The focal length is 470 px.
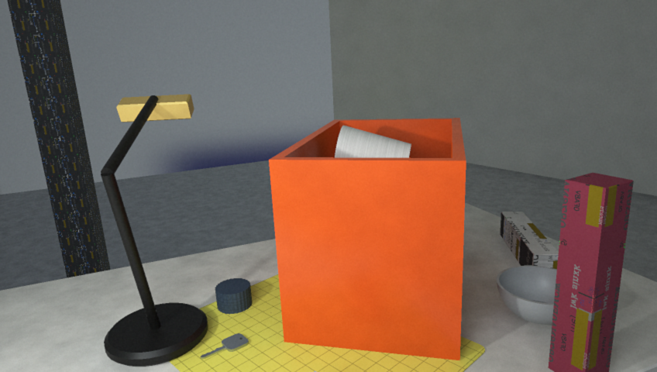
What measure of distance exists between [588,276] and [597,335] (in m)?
0.065

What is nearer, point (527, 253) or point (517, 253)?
point (527, 253)

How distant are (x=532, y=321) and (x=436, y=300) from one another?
0.486ft

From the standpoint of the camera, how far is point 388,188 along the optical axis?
476 millimetres

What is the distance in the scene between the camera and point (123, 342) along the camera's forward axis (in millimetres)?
541

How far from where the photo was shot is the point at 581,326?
44.9 centimetres

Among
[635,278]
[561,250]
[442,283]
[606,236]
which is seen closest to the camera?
[606,236]

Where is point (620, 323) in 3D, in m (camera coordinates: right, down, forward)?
(0.349, 0.164, 0.563)

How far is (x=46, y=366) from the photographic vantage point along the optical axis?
1.756 feet

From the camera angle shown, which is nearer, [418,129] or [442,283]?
[442,283]

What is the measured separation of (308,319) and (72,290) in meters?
0.406

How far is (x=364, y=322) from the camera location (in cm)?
52.4

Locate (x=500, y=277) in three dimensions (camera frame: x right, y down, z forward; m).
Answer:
(0.220, 0.117, 0.605)

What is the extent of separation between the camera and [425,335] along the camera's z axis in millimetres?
510

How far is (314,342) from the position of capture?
54.7 cm

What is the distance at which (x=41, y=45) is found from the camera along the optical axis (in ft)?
4.990

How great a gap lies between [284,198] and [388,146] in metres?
0.184
